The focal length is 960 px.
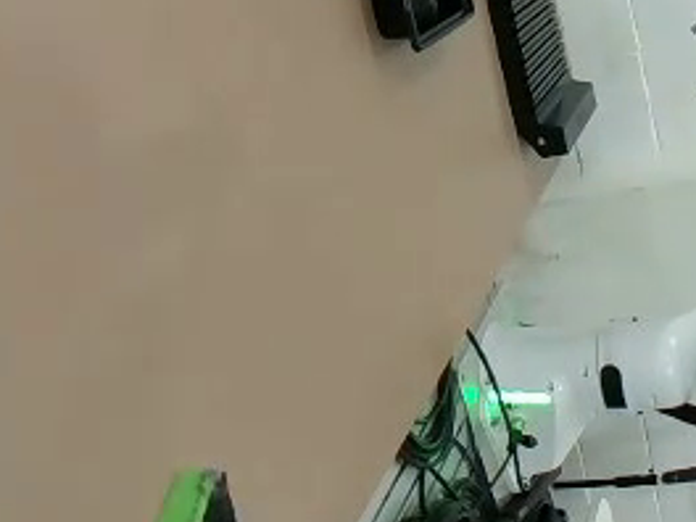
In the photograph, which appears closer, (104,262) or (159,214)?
(104,262)

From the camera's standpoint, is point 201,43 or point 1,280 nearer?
point 1,280

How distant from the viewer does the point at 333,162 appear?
1.858 feet

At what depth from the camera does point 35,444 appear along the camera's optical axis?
0.336 m

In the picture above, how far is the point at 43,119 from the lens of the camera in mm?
355

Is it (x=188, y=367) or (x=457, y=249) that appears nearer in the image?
(x=188, y=367)

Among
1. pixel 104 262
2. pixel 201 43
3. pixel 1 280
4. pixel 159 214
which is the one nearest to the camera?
pixel 1 280

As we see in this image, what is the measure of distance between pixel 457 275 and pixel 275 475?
0.295 m

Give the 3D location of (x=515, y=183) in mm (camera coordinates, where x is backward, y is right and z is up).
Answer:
(-885, 157, 73)

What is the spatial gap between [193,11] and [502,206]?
45.8 centimetres

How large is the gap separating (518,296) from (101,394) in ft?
6.562

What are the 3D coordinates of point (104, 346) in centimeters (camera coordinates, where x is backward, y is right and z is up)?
(-37.6, -9.9, -3.5)

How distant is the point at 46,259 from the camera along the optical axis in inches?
13.85

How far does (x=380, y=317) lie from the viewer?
604 millimetres

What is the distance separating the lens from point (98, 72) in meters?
0.385

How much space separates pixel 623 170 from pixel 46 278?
191.2 centimetres

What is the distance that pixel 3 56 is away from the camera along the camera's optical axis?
13.30 inches

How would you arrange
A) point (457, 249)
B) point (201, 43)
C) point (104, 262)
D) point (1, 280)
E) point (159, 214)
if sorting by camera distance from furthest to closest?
point (457, 249)
point (201, 43)
point (159, 214)
point (104, 262)
point (1, 280)

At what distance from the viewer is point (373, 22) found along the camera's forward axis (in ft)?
2.077

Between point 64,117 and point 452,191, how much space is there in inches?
16.47

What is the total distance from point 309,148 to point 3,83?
0.761ft

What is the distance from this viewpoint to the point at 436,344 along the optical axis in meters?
0.679

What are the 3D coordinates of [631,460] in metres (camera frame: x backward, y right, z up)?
(-2.313, 0.705, -0.516)
